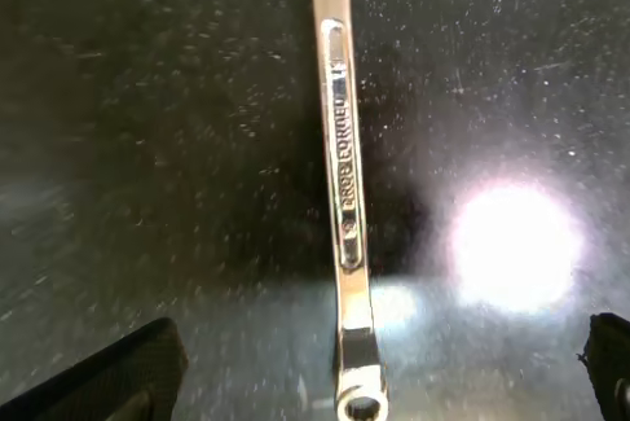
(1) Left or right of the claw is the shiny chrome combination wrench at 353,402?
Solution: left
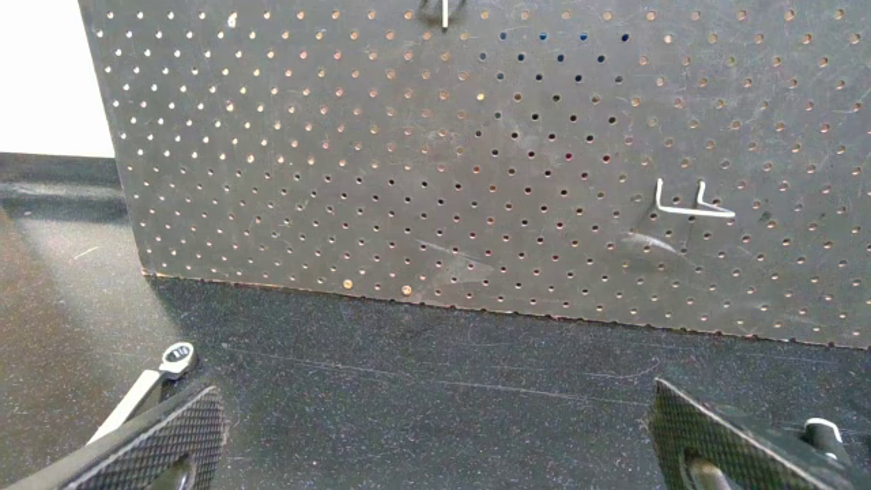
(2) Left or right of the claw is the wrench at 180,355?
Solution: left
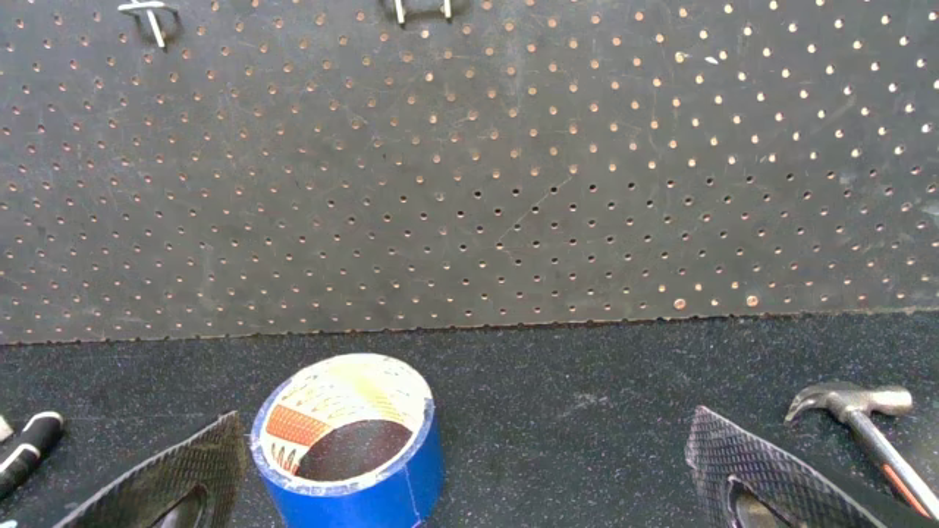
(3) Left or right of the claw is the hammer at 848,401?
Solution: right
